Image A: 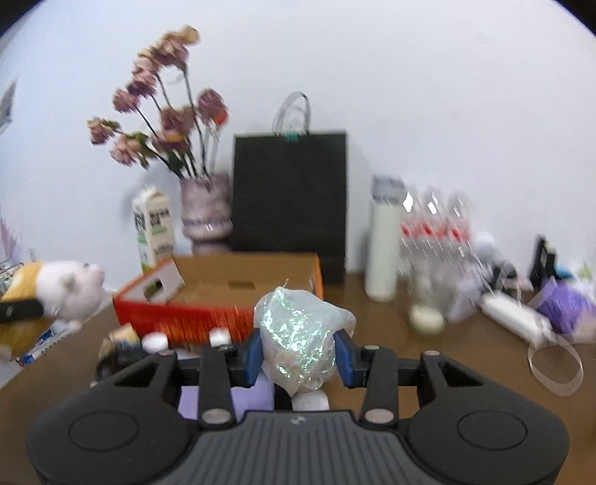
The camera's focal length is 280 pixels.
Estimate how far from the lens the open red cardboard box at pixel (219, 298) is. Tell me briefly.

About 53.5cm.

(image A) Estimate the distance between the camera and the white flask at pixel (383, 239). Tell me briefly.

Roughly 49.7cm from the viewpoint.

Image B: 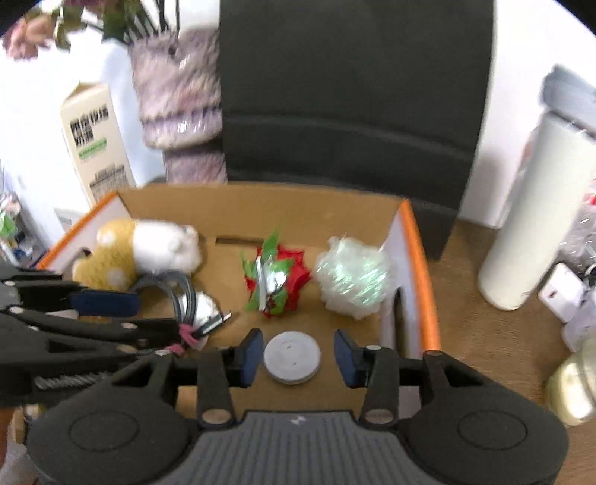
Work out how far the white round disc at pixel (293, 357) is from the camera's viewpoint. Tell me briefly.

19.3cm, roughly.

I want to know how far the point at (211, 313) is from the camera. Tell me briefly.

Maybe 21.2cm.

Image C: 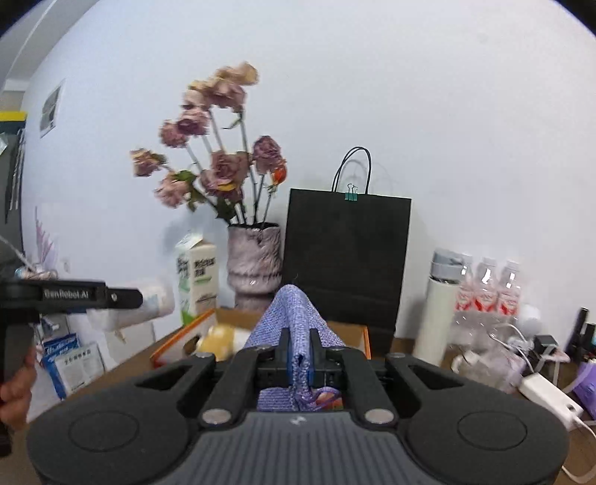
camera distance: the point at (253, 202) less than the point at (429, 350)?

no

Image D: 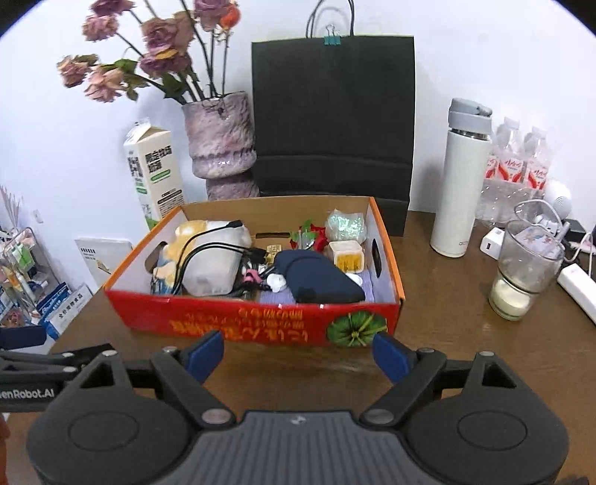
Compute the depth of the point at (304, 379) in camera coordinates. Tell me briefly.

About 25.3cm.

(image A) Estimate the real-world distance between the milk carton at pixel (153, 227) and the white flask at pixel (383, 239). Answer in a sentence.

I'd say 48.8cm.

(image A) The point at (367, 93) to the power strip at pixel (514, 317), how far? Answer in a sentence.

That's roughly 57.6cm.

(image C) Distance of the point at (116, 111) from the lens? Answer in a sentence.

I'd estimate 79.9cm.

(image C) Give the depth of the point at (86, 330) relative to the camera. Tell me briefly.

About 121.1cm from the camera.

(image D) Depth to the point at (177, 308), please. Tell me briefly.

Looks like 25.9cm.

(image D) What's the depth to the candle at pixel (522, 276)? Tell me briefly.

Close to 24.9cm.

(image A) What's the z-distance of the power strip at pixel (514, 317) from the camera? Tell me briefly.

Close to 38.4cm.

